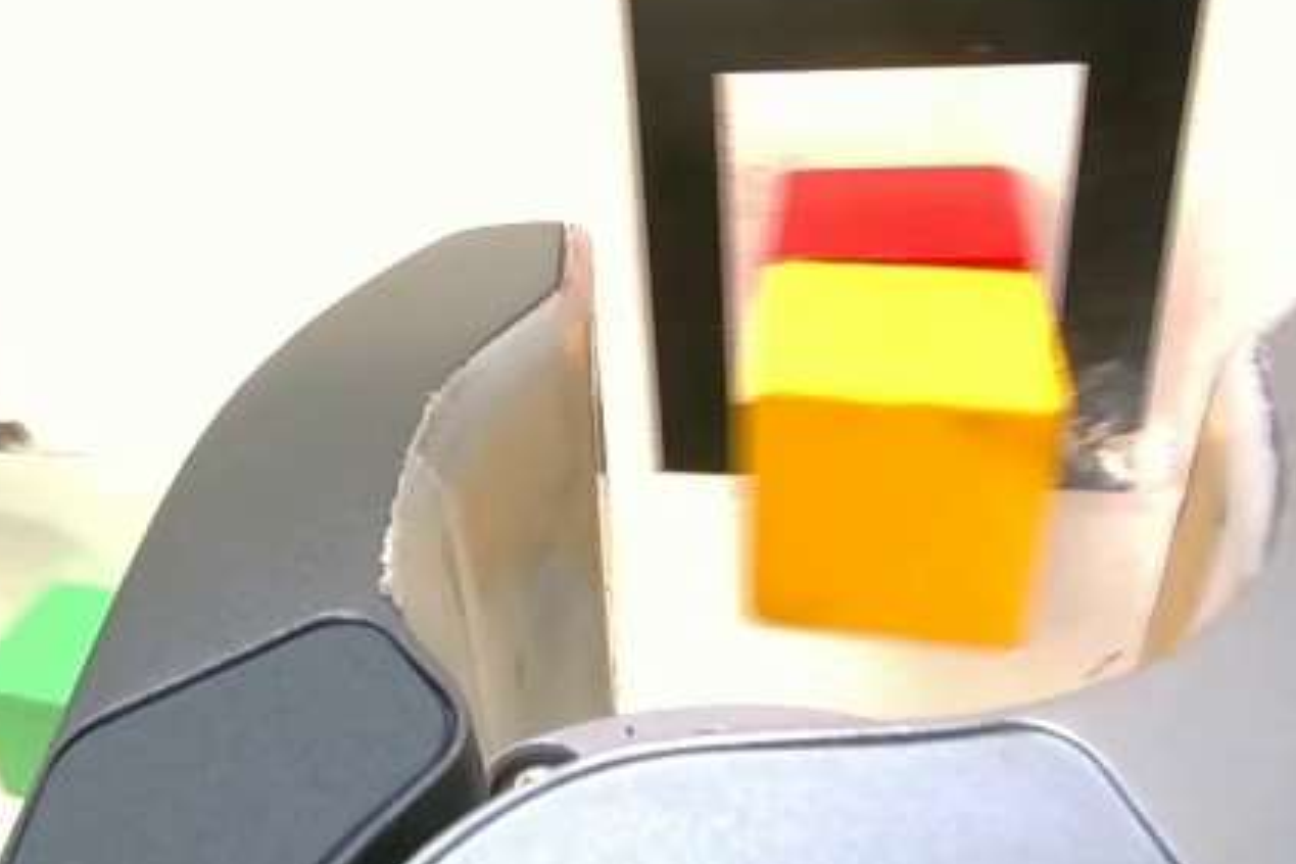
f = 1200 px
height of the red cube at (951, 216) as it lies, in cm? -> 3.1 centimetres
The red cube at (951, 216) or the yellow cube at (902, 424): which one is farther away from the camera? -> the red cube
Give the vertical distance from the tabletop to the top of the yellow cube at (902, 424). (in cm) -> 7.4 centimetres
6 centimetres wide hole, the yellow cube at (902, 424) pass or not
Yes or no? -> yes
